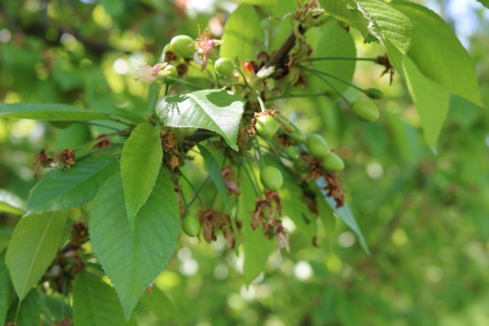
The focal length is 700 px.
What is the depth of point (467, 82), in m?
0.307
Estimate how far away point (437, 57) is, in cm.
30.7
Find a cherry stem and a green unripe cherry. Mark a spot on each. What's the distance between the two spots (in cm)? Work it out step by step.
Cherry stem: pixel (341, 59), depth ~ 32.7 cm
Green unripe cherry: pixel (365, 110), depth ~ 32.4 cm
Gap across the image ~ 2.7 cm
Depth gap = 32.7 - 32.4 = 0.3 cm
Distance = sqrt(gap across the image**2 + depth gap**2) = sqrt(2.7**2 + 0.3**2) = 2.7 cm
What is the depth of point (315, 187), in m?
0.337
